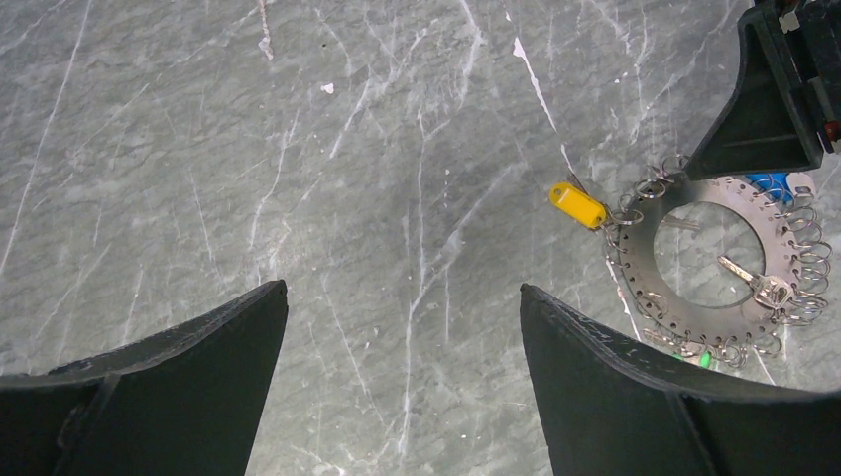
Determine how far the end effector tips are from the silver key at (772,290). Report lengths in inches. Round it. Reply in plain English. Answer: Straight-line range from the fingertips to the silver key at (772,290): 13 inches.
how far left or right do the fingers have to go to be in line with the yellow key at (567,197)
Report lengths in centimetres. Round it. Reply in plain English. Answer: The side-to-side move that centers the gripper on the yellow key at (567,197) is 13 centimetres right.
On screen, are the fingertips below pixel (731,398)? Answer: No.
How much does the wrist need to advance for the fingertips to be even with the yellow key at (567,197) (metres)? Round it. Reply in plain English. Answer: For the fingertips to be even with the yellow key at (567,197), the arm must advance 0.17 metres.
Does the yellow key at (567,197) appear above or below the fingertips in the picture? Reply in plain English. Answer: The yellow key at (567,197) appears above the fingertips in the picture.
